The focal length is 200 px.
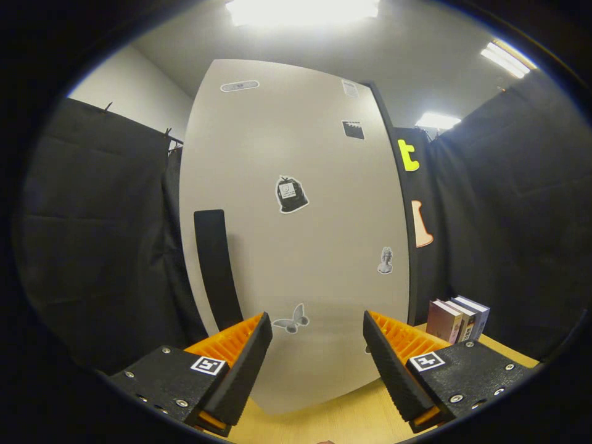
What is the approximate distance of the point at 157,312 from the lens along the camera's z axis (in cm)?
63.1

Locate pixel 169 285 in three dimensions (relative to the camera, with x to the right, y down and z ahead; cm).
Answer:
(-59.1, 32.0, 75.0)

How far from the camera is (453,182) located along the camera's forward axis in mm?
801

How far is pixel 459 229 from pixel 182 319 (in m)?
1.41

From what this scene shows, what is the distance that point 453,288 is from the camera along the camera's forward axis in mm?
700

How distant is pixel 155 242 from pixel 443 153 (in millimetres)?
1551

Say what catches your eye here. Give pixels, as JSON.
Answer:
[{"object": "wooden desk", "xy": [344, 416]}, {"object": "cabinet", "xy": [295, 234]}, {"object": "dark upright handle", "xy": [216, 265]}]

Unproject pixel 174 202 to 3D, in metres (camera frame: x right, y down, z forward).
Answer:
(-0.597, -0.114, 0.862)

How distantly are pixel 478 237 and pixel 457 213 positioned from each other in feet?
0.59

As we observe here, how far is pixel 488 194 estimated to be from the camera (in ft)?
2.03

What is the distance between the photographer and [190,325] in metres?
0.72

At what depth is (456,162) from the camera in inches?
31.68

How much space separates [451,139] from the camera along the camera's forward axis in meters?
0.84

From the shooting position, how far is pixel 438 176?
817 mm

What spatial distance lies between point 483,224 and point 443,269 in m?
0.33

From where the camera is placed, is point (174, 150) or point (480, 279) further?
point (174, 150)

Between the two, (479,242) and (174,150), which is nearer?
(479,242)
